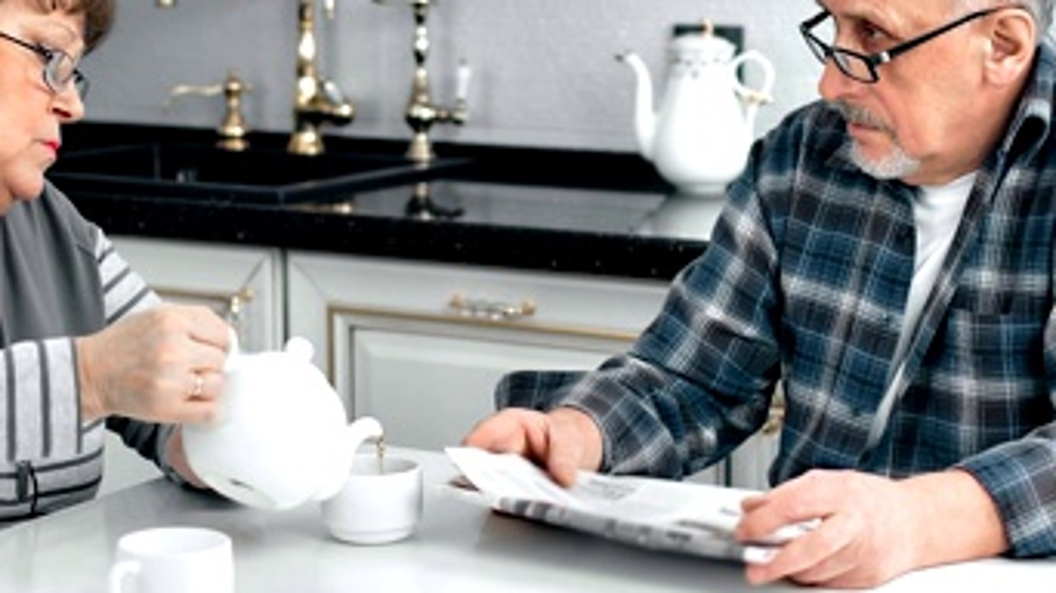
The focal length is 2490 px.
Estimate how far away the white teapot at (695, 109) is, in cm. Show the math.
Edge pixels: (706, 22), (706, 196)
Physical span ≈ 23.5 cm
Span in the image = 196 - 22 = 174 px
Depth = focal length * physical span / span in the image = 2490 * 23.5 / 174 = 336.3 cm
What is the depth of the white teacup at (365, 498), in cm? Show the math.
Edge pixels: (320, 506), (422, 506)
Physical span ≈ 7.4 cm
Span in the image = 422 - 320 = 102 px
Depth = focal length * physical span / span in the image = 2490 * 7.4 / 102 = 180.6 cm
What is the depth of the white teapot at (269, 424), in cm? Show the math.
Edge pixels: (307, 340), (203, 485)
Physical span ≈ 12.5 cm
Span in the image = sqrt((307 - 203)^2 + (485 - 340)^2) = 178 px
Depth = focal length * physical span / span in the image = 2490 * 12.5 / 178 = 174.9 cm
